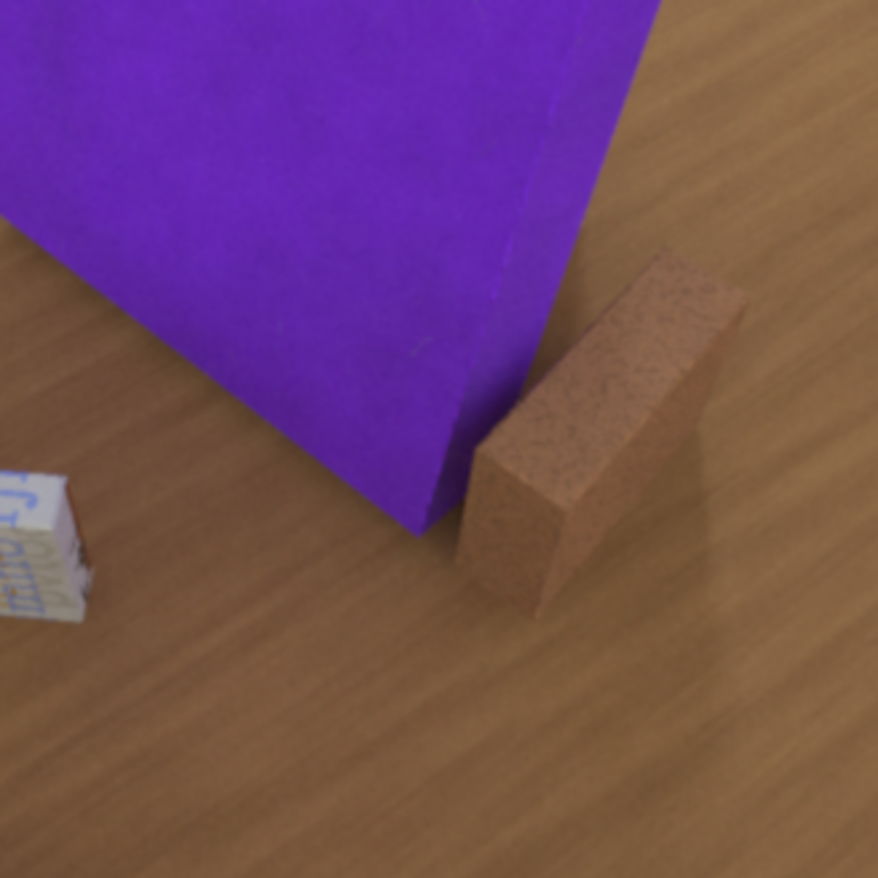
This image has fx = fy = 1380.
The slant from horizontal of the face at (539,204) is 90°.
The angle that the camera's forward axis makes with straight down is 33°.
